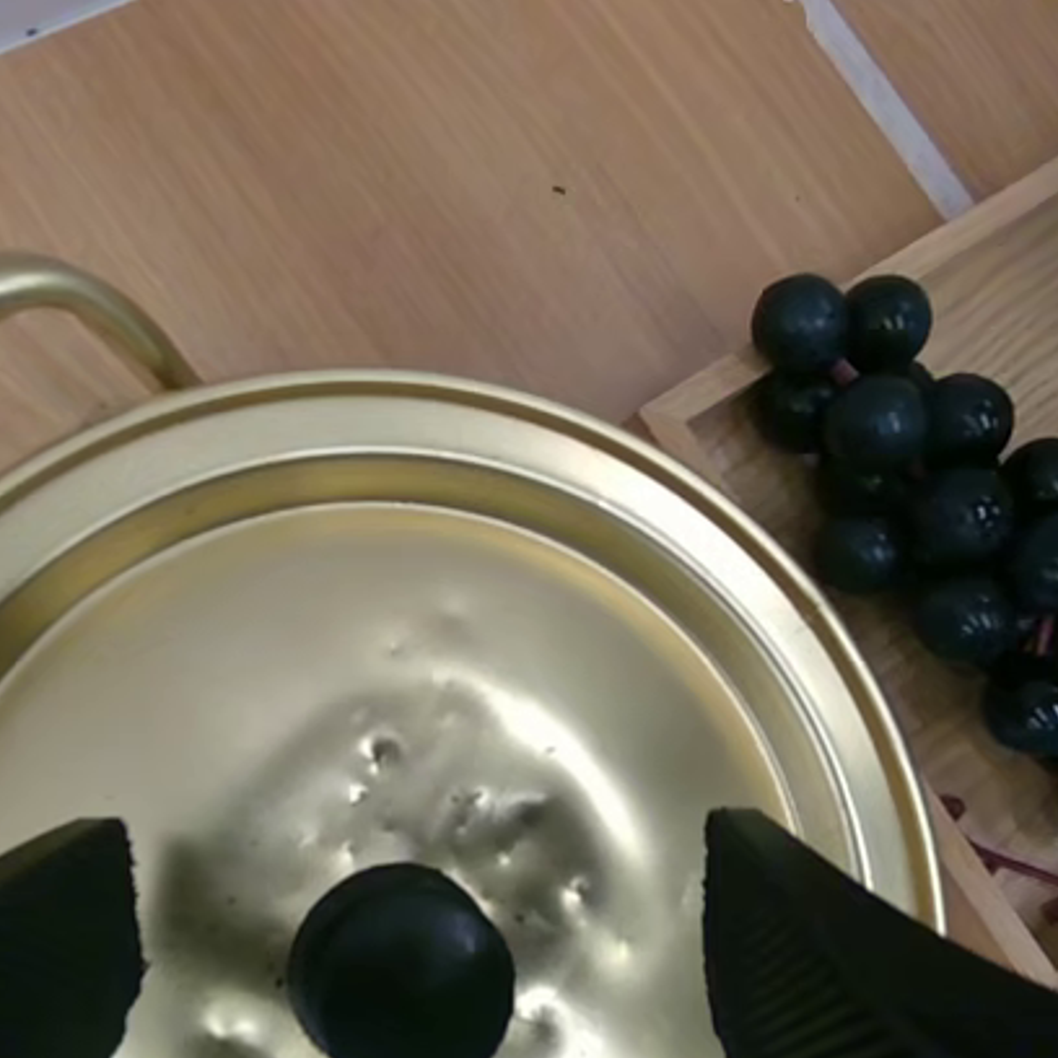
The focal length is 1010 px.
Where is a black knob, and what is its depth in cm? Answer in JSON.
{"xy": [403, 978], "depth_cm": 11.5}
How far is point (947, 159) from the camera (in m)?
0.28
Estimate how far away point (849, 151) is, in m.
0.28
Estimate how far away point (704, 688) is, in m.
0.16
